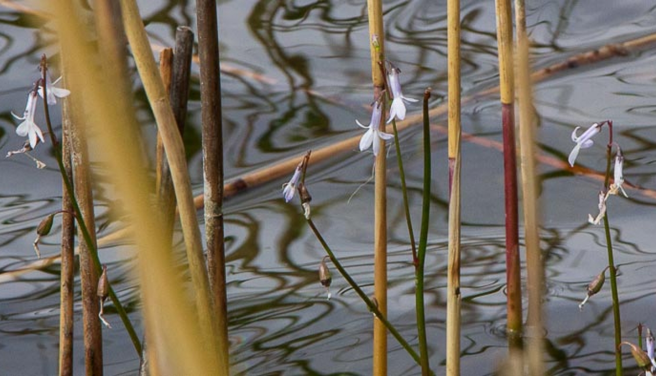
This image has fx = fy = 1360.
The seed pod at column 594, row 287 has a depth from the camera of 41.8 cm.
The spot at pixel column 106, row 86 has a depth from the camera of 24.7 cm.
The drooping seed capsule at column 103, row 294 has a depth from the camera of 40.8 cm.
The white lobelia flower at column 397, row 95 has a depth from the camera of 40.4 cm.
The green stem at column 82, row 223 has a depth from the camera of 40.7 cm.
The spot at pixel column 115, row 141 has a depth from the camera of 24.8 cm.
